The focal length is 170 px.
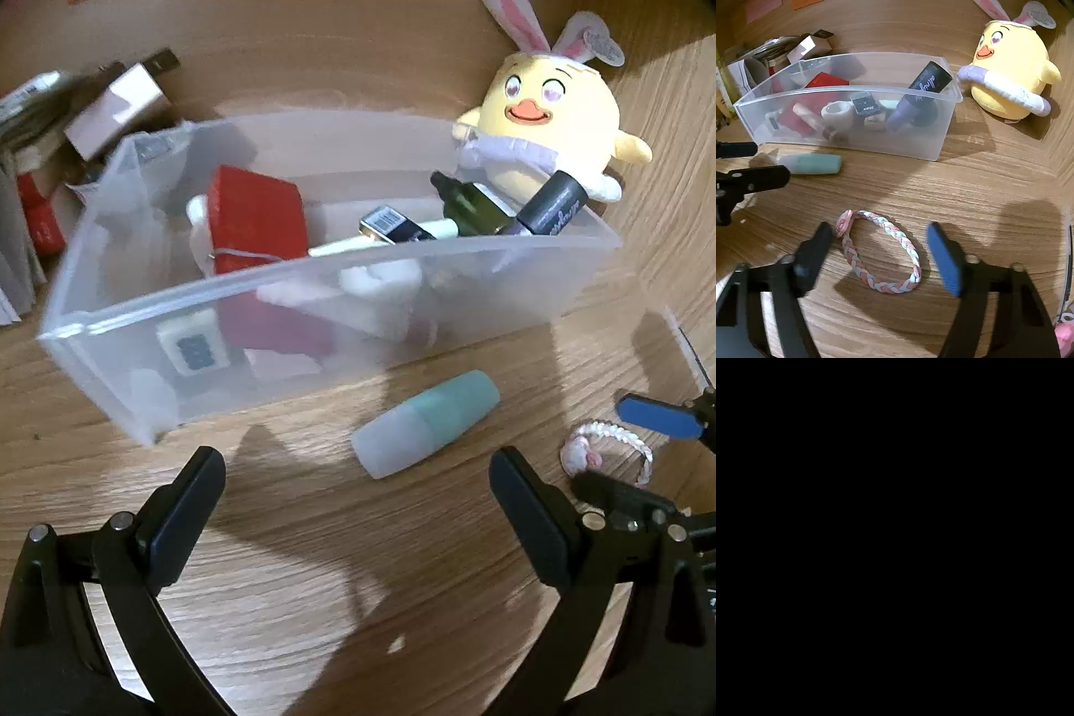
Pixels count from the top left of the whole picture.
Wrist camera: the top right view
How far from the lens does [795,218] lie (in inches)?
5.04

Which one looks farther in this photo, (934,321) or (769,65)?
(769,65)

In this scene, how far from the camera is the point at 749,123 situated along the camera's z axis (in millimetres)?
157

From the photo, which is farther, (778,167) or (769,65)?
(769,65)

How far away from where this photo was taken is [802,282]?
0.179ft

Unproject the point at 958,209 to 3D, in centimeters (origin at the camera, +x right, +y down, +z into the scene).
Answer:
(5.5, 2.6, 13.8)

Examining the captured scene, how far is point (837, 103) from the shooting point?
130 mm

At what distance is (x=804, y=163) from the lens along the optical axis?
15.1cm

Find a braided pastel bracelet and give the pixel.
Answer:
(881,250)

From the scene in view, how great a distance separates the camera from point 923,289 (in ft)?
0.326

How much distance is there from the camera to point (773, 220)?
0.125 meters

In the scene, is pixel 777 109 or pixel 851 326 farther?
pixel 777 109

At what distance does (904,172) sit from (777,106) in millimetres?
151

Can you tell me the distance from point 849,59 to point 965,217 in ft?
0.914

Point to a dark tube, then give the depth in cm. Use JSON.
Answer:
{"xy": [929, 78], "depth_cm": 12.8}

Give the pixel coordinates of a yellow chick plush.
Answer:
(1013,75)

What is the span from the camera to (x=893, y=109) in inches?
5.06

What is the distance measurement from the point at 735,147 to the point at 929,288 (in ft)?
0.797

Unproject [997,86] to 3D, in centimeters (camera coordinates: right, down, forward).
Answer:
(12.9, -11.3, 16.0)

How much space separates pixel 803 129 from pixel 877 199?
0.113 metres

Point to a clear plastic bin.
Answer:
(925, 143)
